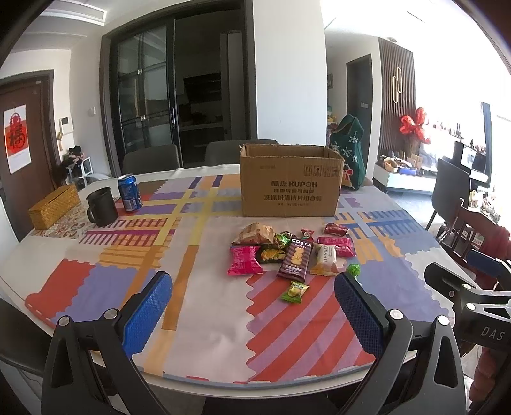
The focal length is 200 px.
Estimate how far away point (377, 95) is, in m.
1.907
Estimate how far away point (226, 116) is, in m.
1.676
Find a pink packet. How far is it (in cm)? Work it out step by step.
Pixel: (243, 260)
Endpoints: (245, 245), (245, 275)
Span in the image = 275 - 245 = 30 px
True span: about 5.1 cm
Distance from the camera = focal length * true span / span in the image = 200 * 5.1 / 30 = 34.0 cm
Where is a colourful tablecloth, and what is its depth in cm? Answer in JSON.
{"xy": [204, 306], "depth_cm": 26.0}
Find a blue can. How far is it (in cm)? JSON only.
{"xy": [129, 192], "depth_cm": 49.3}
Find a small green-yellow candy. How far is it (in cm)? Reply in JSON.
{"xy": [295, 291], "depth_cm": 26.4}
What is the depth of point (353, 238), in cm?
38.9
